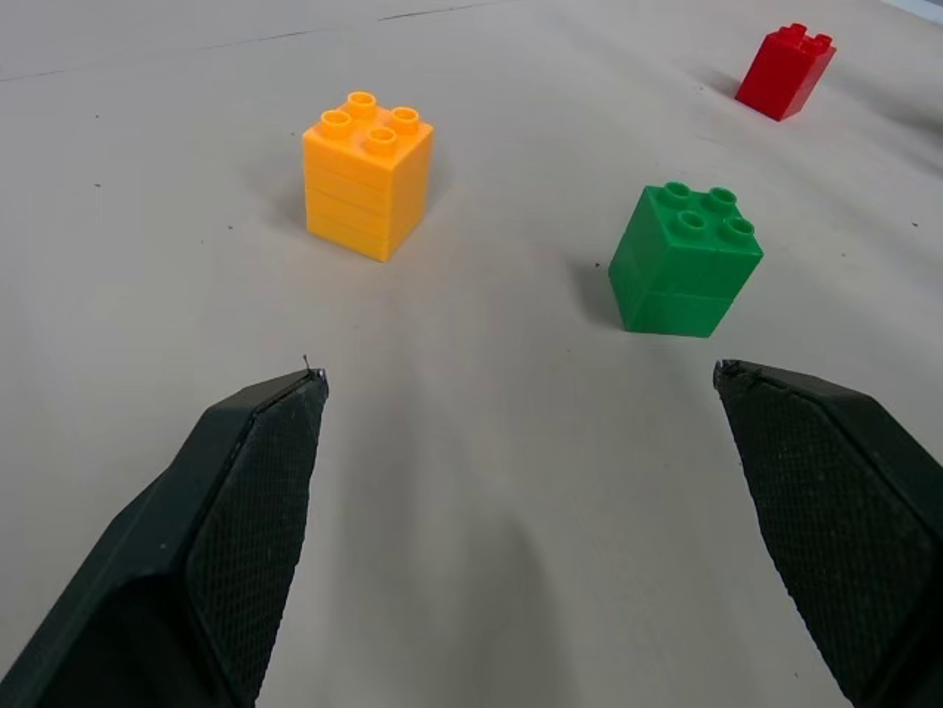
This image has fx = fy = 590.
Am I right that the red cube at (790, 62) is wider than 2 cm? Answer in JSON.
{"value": true}
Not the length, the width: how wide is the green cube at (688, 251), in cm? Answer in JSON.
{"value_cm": 4.1}
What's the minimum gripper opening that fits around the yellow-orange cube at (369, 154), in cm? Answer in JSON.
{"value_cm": 3.9}
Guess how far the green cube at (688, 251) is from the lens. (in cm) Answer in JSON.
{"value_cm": 16.8}
